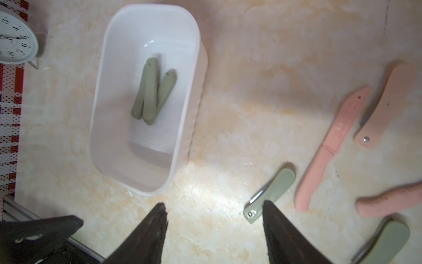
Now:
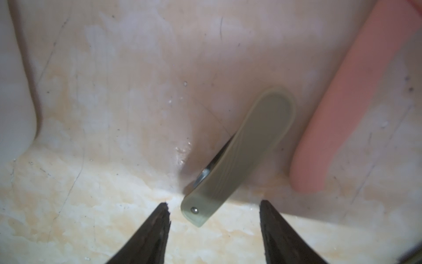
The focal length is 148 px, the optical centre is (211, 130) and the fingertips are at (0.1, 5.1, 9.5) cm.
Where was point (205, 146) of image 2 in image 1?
[257, 184]
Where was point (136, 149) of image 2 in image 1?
[225, 181]
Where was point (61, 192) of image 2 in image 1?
[178, 196]
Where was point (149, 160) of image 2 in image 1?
[230, 187]
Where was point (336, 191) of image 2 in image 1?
[316, 215]
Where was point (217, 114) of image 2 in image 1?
[264, 172]
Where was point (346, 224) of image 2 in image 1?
[322, 233]
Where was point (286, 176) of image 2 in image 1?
[293, 204]
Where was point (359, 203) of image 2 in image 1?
[326, 222]
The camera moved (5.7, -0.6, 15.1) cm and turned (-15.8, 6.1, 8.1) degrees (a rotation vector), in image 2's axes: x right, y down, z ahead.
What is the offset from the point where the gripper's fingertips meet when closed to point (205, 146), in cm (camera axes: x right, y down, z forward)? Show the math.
In image 1: (257, 184)
Lens distortion: small
With the camera's turn undone = (257, 184) rotated by (15.8, -6.1, -8.1) degrees = (242, 135)
Shift in x = 242 - 205 = 37 px
Pixels from centre = 242 - 211 = 31 px
Depth = (focal length × move right - pixels from centre × move ahead) / shift = (148 × 5.7 - 31 × 15.1) / 37 = (843.6 - 468.1) / 37 = 375.5 / 37 = 10.1 cm
Right of the camera = (x - centre x) × depth / focal length = (205 - 211) × 10.1 / 148 = -0.4 cm
Down from the camera = (y - centre y) × depth / focal length = (146 - 130) × 10.1 / 148 = 1.1 cm
Offset = (right, down, depth) - fingertips = (-0.4, 1.1, 10.1) - (0.1, 5.1, 9.5) = (-0.5, -4.0, 0.6) cm
Would closing now pinch that exact spot? no
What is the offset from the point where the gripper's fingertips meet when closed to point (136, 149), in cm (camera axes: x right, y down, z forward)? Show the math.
In image 1: (225, 181)
Lens distortion: small
With the camera's turn undone = (225, 181) rotated by (15.8, -6.1, -8.1) degrees = (213, 137)
Shift in x = 213 - 136 = 77 px
Pixels from centre = 213 - 211 = 2 px
Depth = (focal length × move right - pixels from centre × move ahead) / shift = (148 × 5.7 - 2 × 15.1) / 77 = (843.6 - 30.2) / 77 = 813.4 / 77 = 10.6 cm
Right of the camera = (x - centre x) × depth / focal length = (136 - 211) × 10.6 / 148 = -5.4 cm
Down from the camera = (y - centre y) × depth / focal length = (149 - 130) × 10.6 / 148 = 1.4 cm
Offset = (right, down, depth) - fingertips = (-5.4, 1.4, 10.6) - (0.1, 5.1, 9.5) = (-5.5, -3.7, 1.1) cm
Would closing now pinch that exact spot? no
